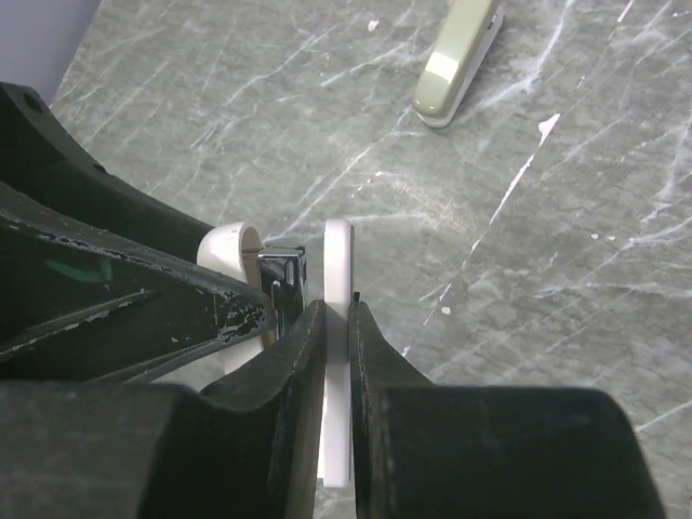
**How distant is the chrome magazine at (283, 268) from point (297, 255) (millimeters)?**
7 millimeters.

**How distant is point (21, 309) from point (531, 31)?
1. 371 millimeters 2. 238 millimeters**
1

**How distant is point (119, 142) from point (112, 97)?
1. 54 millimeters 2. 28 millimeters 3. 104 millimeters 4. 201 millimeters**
1

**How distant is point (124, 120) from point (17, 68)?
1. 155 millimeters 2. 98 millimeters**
1

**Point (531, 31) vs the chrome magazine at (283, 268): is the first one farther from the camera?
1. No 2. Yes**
2

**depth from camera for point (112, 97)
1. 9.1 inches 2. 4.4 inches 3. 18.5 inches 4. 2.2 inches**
3

